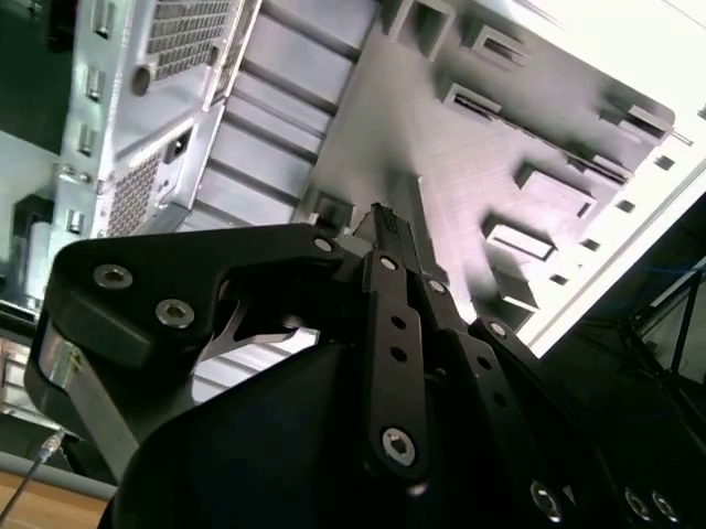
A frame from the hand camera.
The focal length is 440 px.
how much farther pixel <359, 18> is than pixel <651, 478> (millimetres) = 192
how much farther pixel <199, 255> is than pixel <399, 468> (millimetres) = 30
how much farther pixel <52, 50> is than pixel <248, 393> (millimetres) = 84
